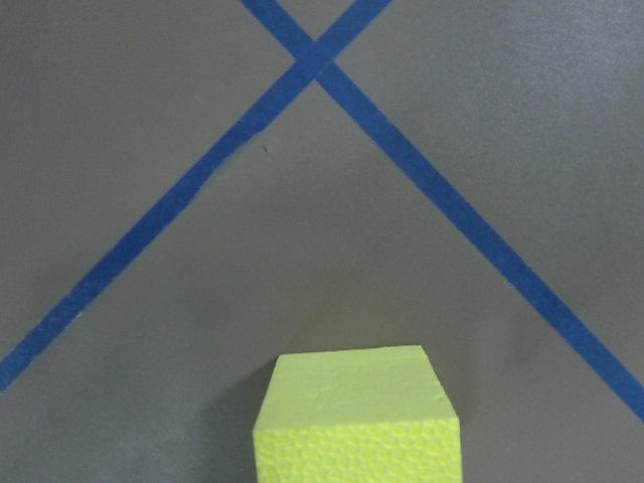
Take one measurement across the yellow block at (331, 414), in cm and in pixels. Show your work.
Physical span ≈ 5.9 cm
Edges: (259, 414), (456, 414)
Apparent span = 456 - 259 = 197 px
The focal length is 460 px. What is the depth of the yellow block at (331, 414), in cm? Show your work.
Depth = focal length * physical span / apparent span = 460 * 5.9 / 197 = 13.8 cm
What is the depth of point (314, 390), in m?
0.16
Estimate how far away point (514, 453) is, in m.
0.20
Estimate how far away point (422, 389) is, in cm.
15.1
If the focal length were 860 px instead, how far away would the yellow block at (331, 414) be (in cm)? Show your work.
Depth = focal length * physical span / apparent span = 860 * 5.9 / 197 = 25.8 cm
